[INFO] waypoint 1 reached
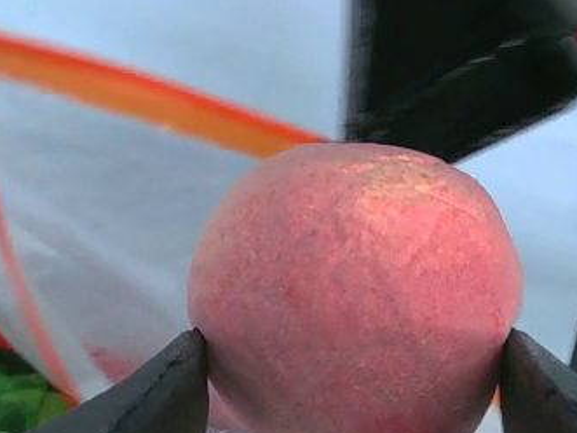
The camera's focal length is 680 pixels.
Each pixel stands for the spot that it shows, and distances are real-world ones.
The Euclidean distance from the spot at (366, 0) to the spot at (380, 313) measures 7.7 cm.
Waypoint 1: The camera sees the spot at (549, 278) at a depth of 41.3 cm.
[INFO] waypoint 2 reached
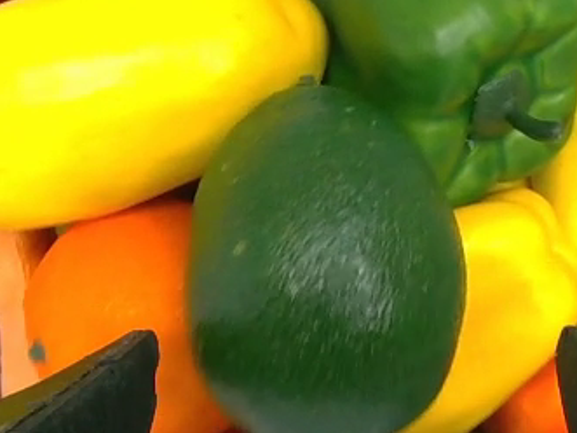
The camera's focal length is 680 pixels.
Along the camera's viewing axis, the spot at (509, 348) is 19.2 cm out.
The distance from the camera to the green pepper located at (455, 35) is 16.6 cm.
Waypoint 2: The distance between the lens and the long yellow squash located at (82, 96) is 16.5 cm.
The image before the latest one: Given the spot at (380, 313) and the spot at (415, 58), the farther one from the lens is the spot at (415, 58).
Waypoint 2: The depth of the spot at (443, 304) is 14.4 cm.
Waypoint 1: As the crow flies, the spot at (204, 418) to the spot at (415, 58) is 10.0 cm.
